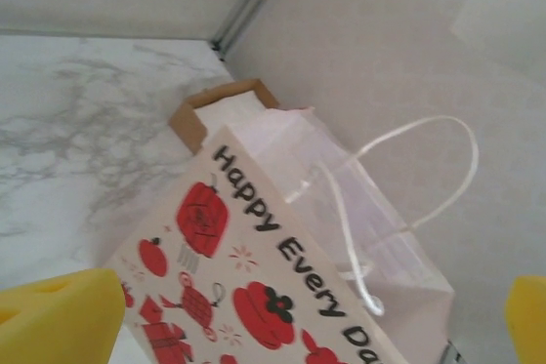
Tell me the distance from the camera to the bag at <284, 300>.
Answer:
0.270 metres.
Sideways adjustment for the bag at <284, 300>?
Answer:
0.023 metres to the left.
